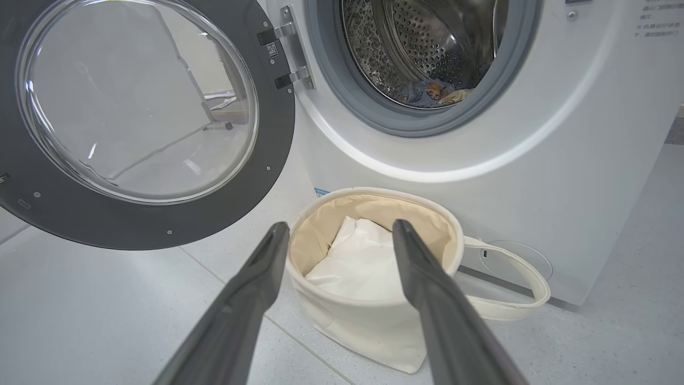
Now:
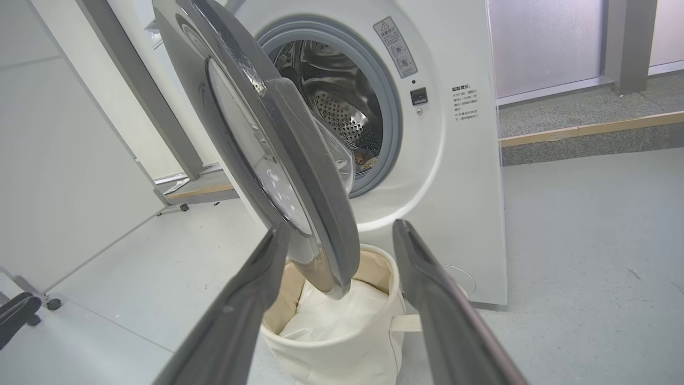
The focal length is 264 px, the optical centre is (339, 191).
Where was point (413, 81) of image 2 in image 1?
out of view
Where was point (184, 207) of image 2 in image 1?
[228, 126]
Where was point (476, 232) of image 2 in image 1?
[586, 214]
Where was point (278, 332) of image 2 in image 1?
[304, 273]
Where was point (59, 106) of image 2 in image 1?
out of view
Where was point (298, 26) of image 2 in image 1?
out of view
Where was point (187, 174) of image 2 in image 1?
[235, 92]
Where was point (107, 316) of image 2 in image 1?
hidden
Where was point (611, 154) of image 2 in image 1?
out of view
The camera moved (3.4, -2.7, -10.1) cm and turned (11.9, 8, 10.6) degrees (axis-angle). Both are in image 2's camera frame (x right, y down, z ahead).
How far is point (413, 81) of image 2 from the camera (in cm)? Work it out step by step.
Match in image 1: out of view, so can't triangulate
Depth by eye ≈ 38.3 cm
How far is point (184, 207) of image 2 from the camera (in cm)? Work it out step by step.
Match in image 1: (228, 126)
Lens distortion: small
Without the rotation = (228, 126) rotated by (-11.9, -8, -10.6) degrees = (179, 205)
Disparity in x = 179 - 184 = -5 px, too small to triangulate
Depth by eye ≈ 202.8 cm
